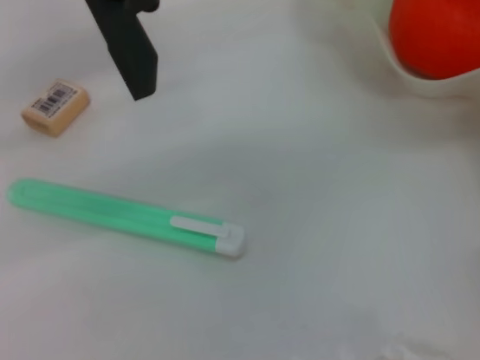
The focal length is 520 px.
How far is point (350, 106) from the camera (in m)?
0.32
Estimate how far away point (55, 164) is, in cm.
29.2
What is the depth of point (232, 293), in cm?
24.9
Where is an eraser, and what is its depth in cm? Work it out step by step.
Position in the image: (53, 113)
Opposite edges: (35, 129), (78, 86)
Size in the image = sqrt((78 - 35)^2 + (129 - 86)^2) = 61 px
Physical size ≈ 3.5 cm
Distance = focal length * physical size / size in the image = 520 * 3.5 / 61 = 29.8 cm
